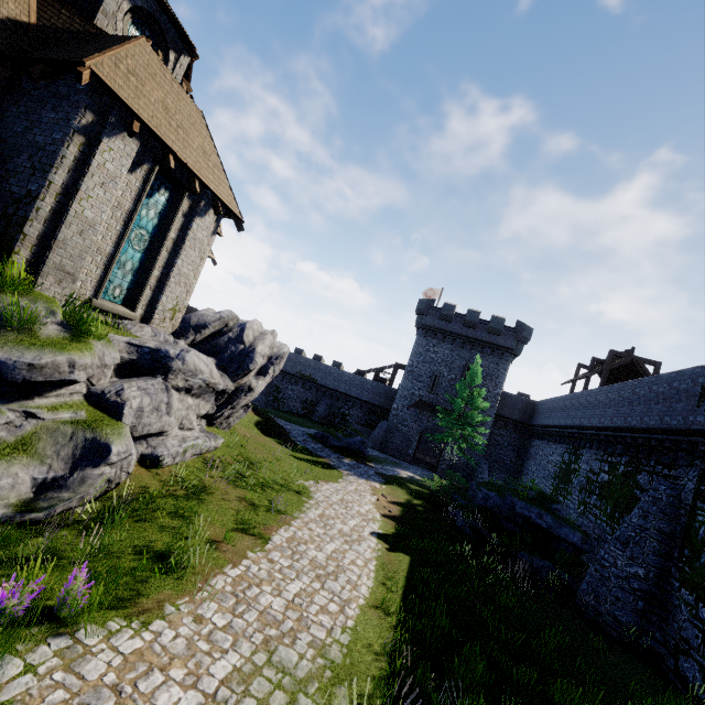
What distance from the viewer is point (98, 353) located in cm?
871

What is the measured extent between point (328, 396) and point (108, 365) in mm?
35089

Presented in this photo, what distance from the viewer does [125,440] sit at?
8609 millimetres

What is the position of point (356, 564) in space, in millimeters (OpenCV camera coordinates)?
(113, 6241, 10375)

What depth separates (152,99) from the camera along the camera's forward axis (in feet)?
36.0

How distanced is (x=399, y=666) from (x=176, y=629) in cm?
408

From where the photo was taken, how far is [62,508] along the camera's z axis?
7387 millimetres

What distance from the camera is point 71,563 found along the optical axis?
6371 mm

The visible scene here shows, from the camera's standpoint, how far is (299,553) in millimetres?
9766

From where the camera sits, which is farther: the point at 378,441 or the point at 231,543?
the point at 378,441

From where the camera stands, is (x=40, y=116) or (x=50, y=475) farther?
(x=40, y=116)

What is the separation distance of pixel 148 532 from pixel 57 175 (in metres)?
9.23

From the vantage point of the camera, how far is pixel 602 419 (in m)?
20.1

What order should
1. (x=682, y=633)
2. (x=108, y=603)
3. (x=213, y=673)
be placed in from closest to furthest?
(x=213, y=673) < (x=108, y=603) < (x=682, y=633)

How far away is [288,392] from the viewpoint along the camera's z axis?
44.8 metres

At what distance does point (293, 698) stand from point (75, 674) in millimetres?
3041

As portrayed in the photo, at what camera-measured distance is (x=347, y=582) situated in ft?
30.4

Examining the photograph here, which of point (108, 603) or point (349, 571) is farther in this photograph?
point (349, 571)

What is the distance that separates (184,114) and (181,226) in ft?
13.1

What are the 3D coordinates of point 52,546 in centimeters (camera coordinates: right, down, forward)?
(-519, 336, 609)

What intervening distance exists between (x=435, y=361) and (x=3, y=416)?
34.4m

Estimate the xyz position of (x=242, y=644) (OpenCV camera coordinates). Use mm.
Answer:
(-1887, 5036, 6070)

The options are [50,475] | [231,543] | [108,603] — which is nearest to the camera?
[108,603]
